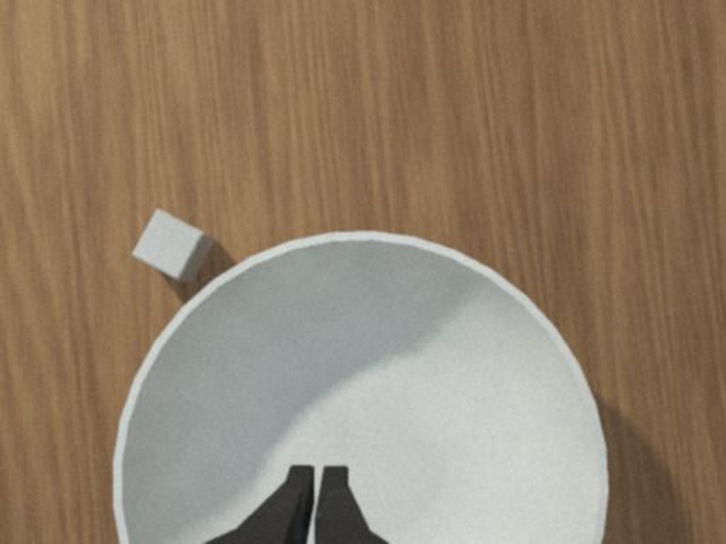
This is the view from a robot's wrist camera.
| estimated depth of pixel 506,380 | 0.251 meters |
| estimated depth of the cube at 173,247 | 0.252 meters |
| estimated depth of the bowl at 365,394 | 0.265 meters |
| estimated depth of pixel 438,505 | 0.261 meters |
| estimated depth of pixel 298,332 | 0.261 meters |
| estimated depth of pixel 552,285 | 0.271 meters |
